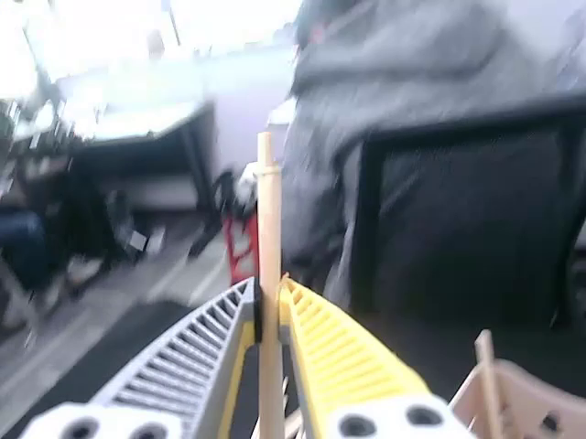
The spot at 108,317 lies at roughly 6 feet from the camera.
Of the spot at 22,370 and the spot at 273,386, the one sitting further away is the spot at 22,370.
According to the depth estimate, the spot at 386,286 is 2 feet from the camera.
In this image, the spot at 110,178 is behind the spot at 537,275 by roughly 5 feet.
